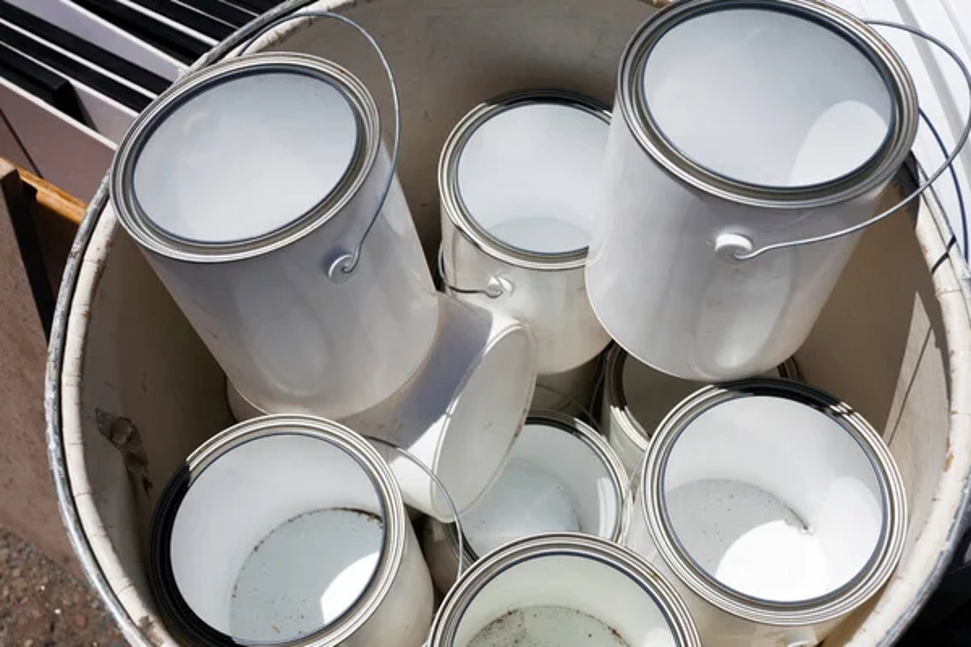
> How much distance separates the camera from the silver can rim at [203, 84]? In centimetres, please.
The camera is separated from the silver can rim at [203, 84] by 85.1 centimetres.
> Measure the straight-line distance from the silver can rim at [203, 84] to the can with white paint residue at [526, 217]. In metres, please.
Going straight from the silver can rim at [203, 84] to the can with white paint residue at [526, 217] covers 0.334 metres.
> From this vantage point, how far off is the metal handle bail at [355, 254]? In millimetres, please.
The metal handle bail at [355, 254] appears at a camera distance of 796 millimetres.
